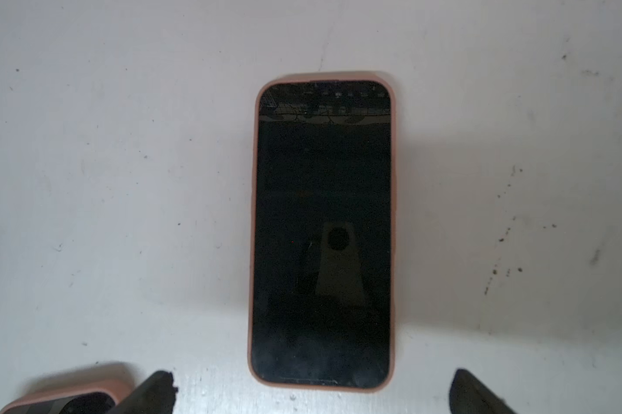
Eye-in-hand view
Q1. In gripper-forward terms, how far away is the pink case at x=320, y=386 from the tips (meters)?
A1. 0.034 m.

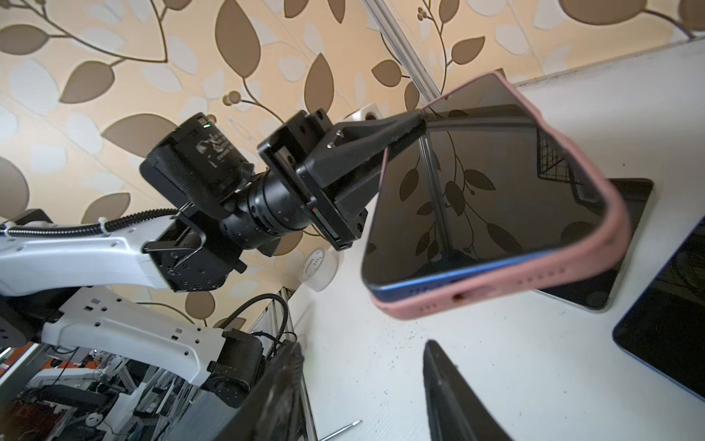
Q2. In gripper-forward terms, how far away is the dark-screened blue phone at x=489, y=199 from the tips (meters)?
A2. 0.010 m.

